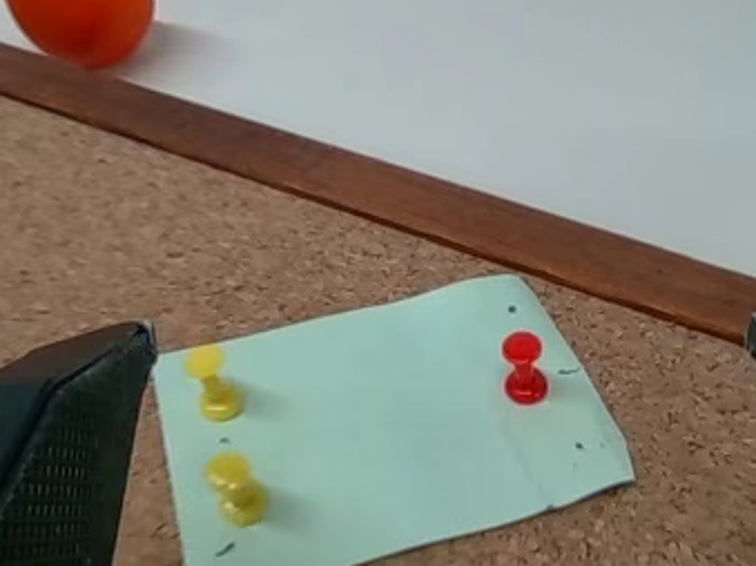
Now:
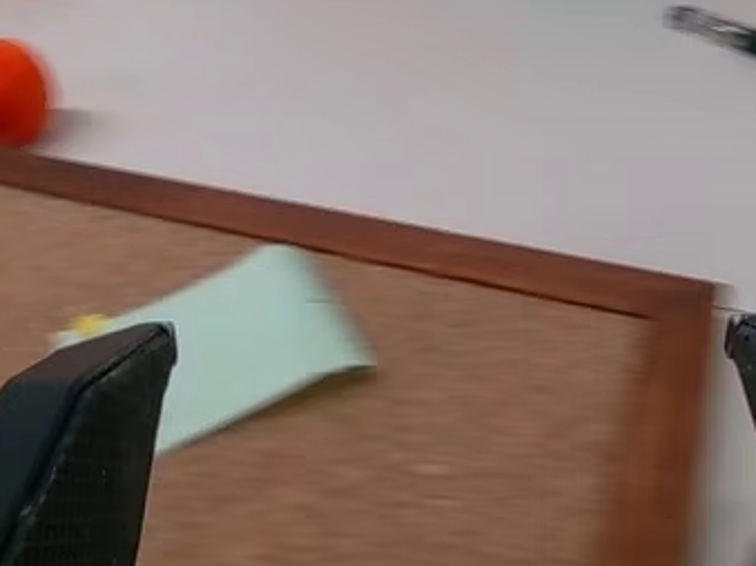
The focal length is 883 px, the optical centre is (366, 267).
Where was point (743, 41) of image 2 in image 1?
out of view
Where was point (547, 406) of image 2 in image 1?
out of view
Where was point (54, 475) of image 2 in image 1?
on the gripper
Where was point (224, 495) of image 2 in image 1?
out of view
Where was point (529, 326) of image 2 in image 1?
out of view
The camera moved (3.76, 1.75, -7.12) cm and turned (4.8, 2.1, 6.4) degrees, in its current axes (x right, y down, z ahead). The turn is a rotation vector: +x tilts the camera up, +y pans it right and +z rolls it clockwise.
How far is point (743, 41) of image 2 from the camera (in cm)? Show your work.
Match in image 1: out of view, so can't triangulate
Estimated depth ~ 36.6 cm
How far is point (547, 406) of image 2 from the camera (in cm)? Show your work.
Match in image 1: out of view, so can't triangulate
Estimated depth ~ 20.3 cm
